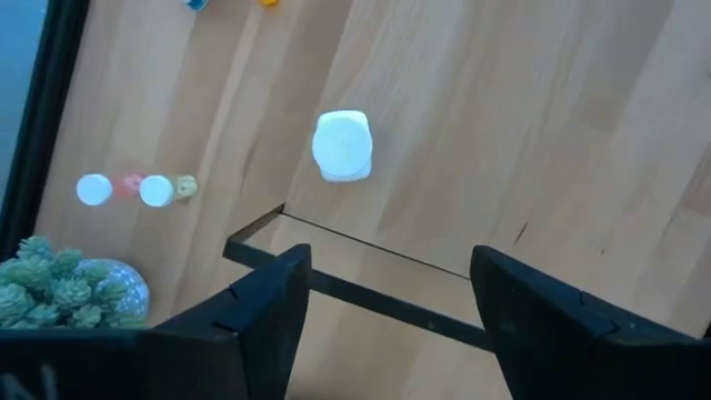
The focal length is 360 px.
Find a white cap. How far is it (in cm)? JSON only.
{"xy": [94, 188], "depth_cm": 31.0}
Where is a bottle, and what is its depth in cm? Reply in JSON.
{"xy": [163, 189], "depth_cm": 31.2}
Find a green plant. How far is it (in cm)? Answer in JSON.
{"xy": [58, 295], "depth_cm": 27.9}
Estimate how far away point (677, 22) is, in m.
0.343
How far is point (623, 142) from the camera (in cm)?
35.9
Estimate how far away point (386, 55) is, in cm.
30.8
